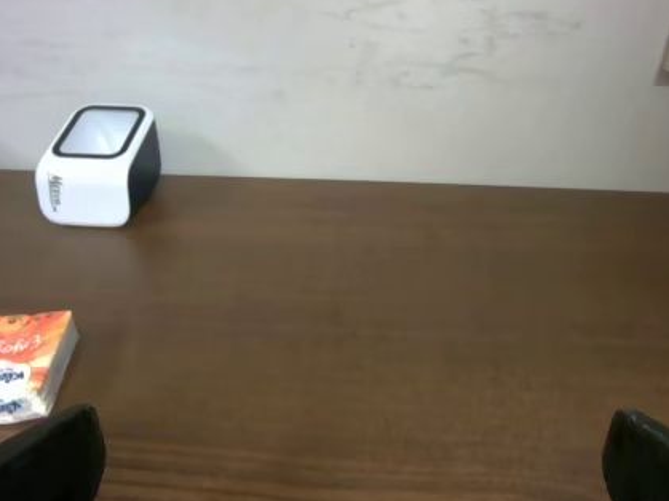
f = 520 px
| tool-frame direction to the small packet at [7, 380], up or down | down |
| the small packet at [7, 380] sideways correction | left: 19.5 centimetres |
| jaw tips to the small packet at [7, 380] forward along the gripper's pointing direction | 15.8 centimetres |
